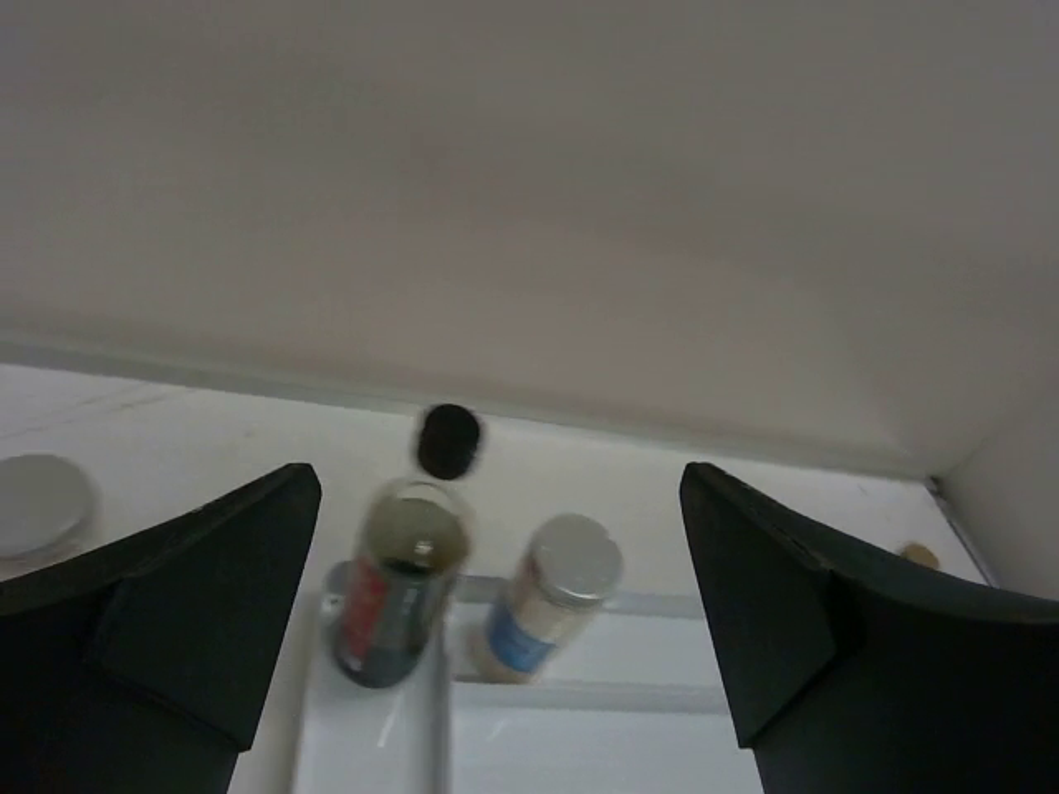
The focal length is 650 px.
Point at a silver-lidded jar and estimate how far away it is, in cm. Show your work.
Location: (543, 599)
Opposite edges: (509, 581), (585, 628)
Span in the image = √((585 − 509)² + (628 − 581)²) = 89 px
Actual span ≈ 5.6 cm
Depth = focal length × actual span ÷ span in the image = 650 × 5.6 ÷ 89 = 40.9 cm
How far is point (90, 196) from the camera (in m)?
0.487
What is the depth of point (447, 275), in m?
0.559
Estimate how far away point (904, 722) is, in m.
0.063
